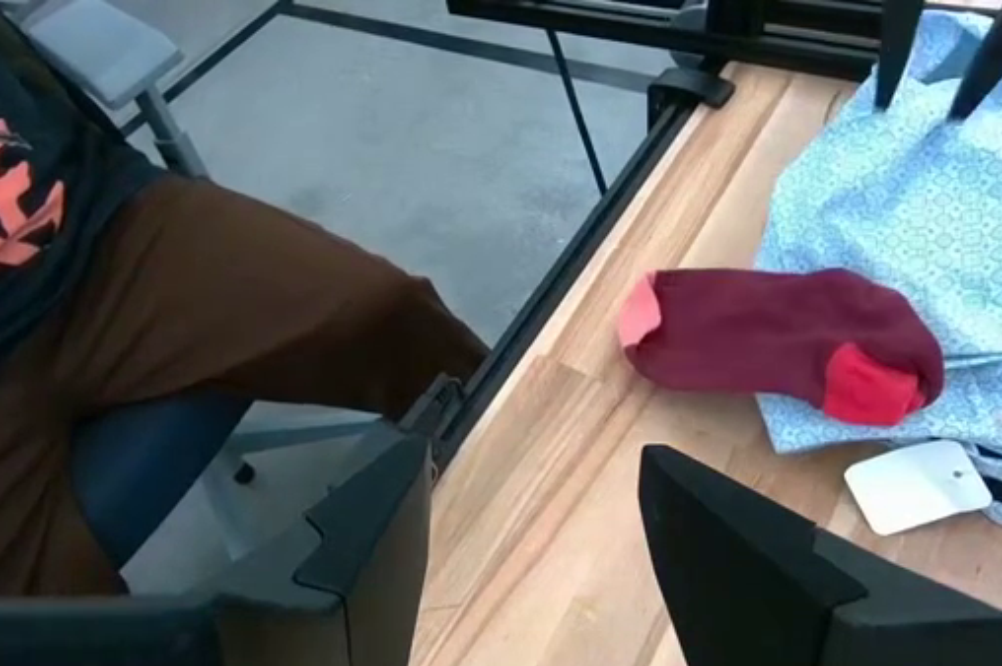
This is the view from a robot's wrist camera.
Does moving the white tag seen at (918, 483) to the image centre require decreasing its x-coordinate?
yes
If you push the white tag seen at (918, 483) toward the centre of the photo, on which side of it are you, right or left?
right
